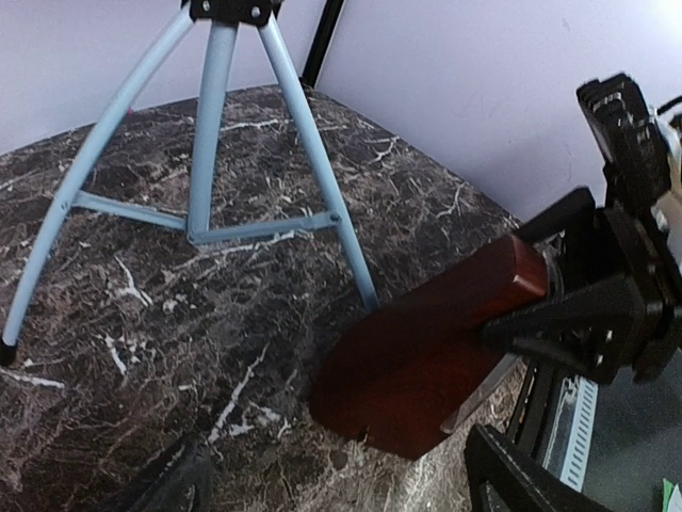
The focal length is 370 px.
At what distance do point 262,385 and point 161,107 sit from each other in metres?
0.518

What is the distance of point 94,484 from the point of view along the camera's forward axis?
186mm

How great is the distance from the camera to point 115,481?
0.639ft

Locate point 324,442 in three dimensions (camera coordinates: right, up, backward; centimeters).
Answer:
(-0.6, -14.9, -27.1)

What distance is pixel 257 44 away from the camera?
26.79 inches

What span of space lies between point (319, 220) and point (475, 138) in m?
0.608

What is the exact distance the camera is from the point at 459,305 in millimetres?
184

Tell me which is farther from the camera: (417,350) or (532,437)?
(532,437)

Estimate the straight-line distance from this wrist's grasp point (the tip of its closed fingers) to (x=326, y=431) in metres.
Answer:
0.206

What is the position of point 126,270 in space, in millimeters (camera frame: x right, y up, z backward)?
(-202, -12, -322)

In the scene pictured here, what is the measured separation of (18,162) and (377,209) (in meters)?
0.529

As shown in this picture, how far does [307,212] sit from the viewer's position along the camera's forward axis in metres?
0.471

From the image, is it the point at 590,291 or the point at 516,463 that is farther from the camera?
the point at 590,291

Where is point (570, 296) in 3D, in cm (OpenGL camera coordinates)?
(10.9, -1.7, -14.2)

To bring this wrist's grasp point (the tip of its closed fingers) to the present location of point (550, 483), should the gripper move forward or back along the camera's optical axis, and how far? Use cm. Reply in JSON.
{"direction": "back", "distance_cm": 3.5}

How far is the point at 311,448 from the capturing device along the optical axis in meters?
0.264

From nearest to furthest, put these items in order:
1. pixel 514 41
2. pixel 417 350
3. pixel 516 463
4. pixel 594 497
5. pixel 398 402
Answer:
pixel 516 463 → pixel 417 350 → pixel 398 402 → pixel 594 497 → pixel 514 41

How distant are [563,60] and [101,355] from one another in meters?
0.843

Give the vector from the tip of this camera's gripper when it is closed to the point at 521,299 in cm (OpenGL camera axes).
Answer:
(8.9, 3.4, -6.8)

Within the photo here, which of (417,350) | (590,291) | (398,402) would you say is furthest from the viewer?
(398,402)

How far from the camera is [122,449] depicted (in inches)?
8.38

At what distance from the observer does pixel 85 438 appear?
0.206m

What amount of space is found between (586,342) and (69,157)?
58.2 centimetres

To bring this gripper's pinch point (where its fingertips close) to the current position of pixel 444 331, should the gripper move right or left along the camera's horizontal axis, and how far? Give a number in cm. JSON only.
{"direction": "right", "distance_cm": 5.8}

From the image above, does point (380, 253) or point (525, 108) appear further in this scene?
point (525, 108)

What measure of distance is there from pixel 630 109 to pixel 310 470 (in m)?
0.295

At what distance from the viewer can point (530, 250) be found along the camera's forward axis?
176 mm
